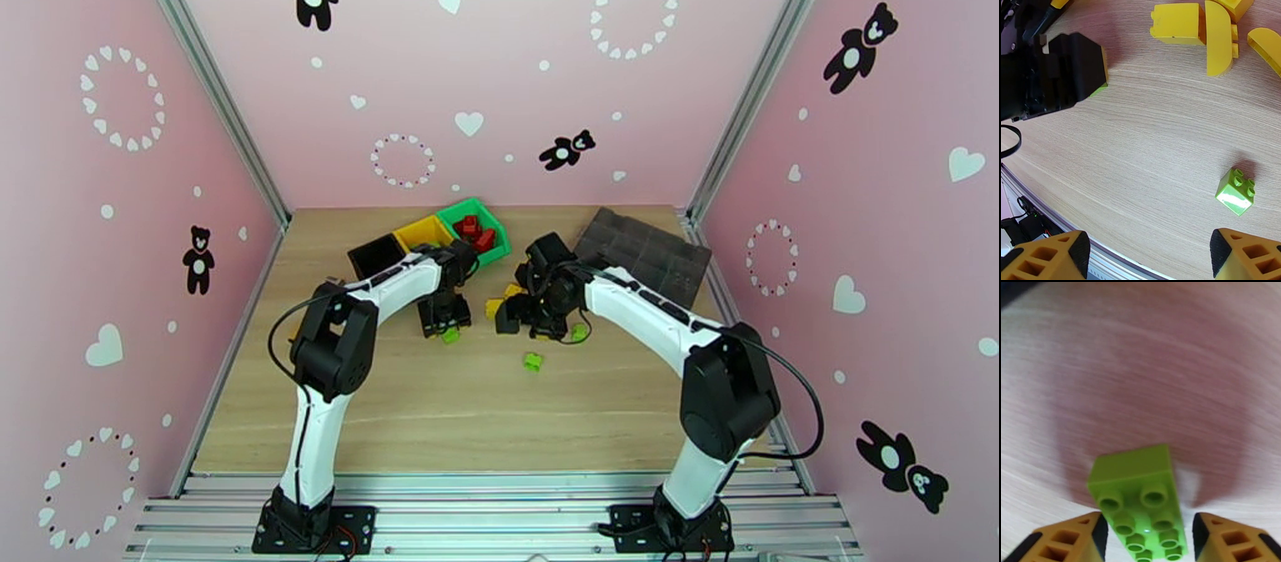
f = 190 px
From the look of it, the surface at (1029, 506) is 10 cm from the camera.
The camera is separated from the long light green brick located at (1140, 498) by 7 cm.
The vector from the long light green brick located at (1140, 498) to the surface at (1029, 506) has a length of 9 cm.
From the lens, the surface at (1249, 348) is about 6 cm away.
The straight-line distance between the surface at (1001, 438) and the surface at (1249, 348) is 12 cm.
Along the camera's viewing axis, the surface at (1023, 415) is 8 cm out.
The direct distance between the surface at (1130, 376) and the surface at (1084, 499) works out to 7 cm.
Straight-line distance, the surface at (1110, 349) to the surface at (1023, 415): 5 cm.
